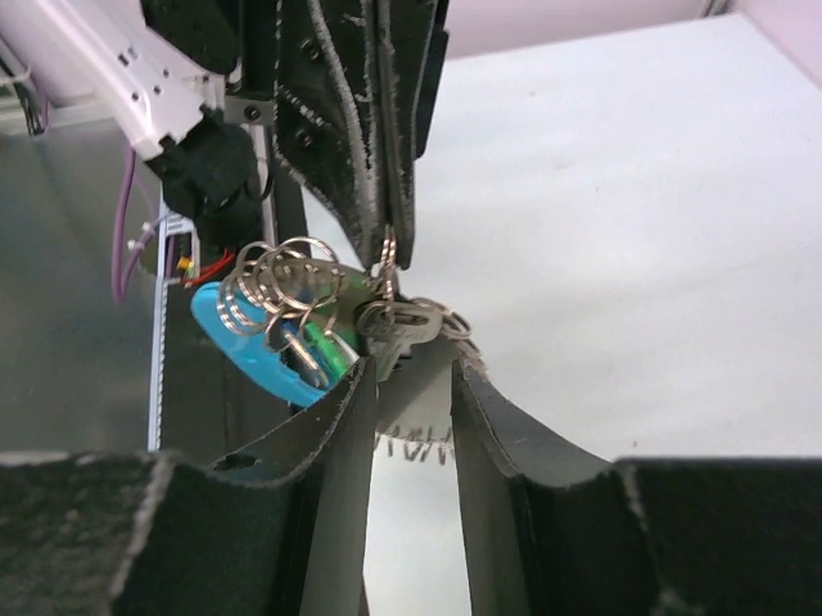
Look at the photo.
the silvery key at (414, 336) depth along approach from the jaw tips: 8 mm.
